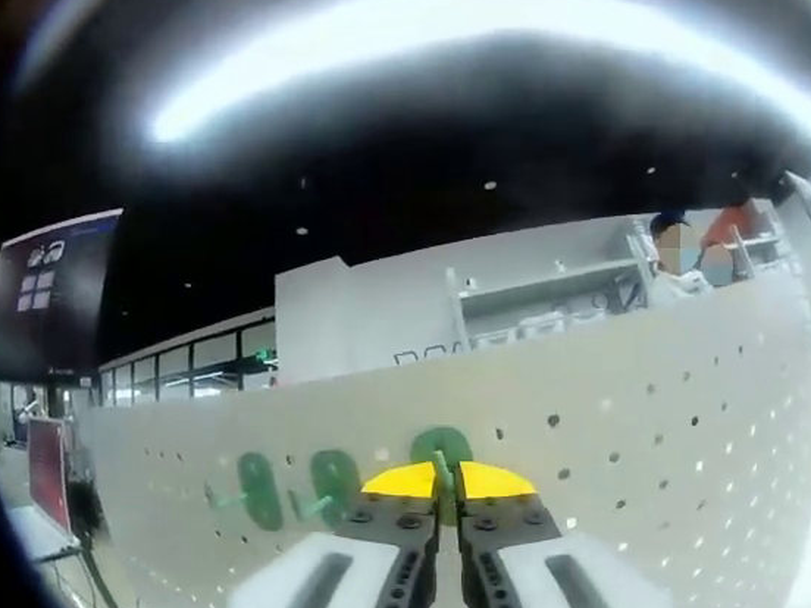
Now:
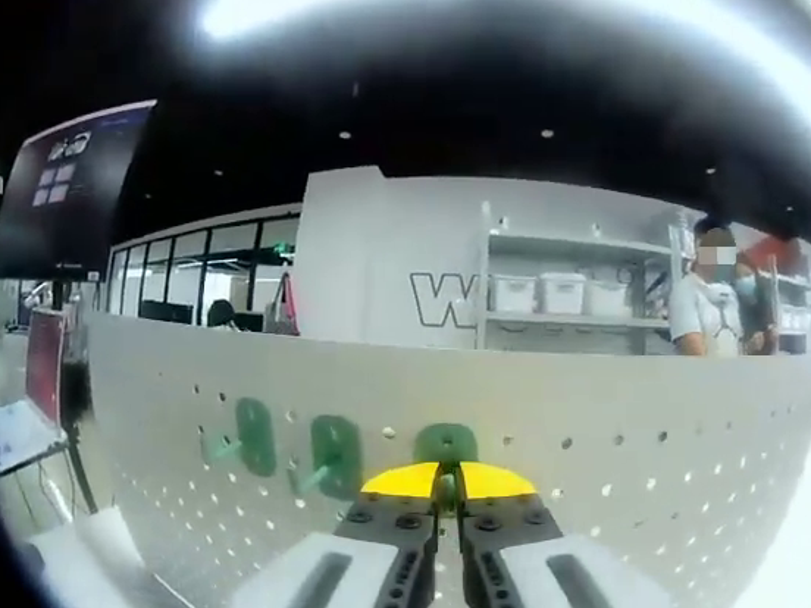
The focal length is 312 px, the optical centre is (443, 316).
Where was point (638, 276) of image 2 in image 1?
[613, 297]
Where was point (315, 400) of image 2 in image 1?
[309, 439]
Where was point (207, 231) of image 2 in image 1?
[189, 346]
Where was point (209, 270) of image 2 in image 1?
[197, 386]
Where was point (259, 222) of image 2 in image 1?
[237, 331]
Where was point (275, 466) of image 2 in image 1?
[282, 518]
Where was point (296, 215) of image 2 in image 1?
[271, 318]
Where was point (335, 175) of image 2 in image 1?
[300, 272]
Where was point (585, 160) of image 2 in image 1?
[532, 201]
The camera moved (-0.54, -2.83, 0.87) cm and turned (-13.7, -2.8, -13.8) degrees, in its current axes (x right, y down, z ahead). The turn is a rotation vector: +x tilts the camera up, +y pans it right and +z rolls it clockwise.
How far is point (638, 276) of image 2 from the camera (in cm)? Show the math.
In image 1: (613, 297)
Lens distortion: too large to triangulate
Estimated depth ≈ 244.4 cm
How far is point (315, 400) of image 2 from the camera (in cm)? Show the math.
In image 1: (309, 439)
Lens distortion: too large to triangulate
Estimated depth ≈ 12.9 cm
